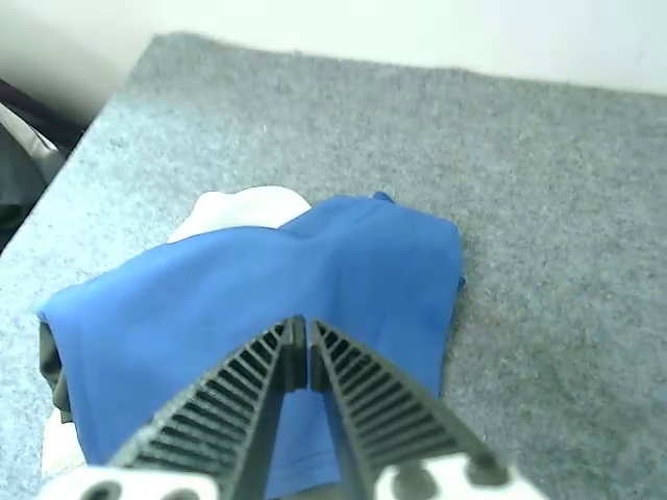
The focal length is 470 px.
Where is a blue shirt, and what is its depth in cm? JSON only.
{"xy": [262, 302], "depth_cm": 28.3}
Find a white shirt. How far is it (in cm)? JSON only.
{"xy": [245, 206], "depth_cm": 38.5}
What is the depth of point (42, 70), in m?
0.69
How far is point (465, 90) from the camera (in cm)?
48.3
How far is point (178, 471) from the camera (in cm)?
7.9
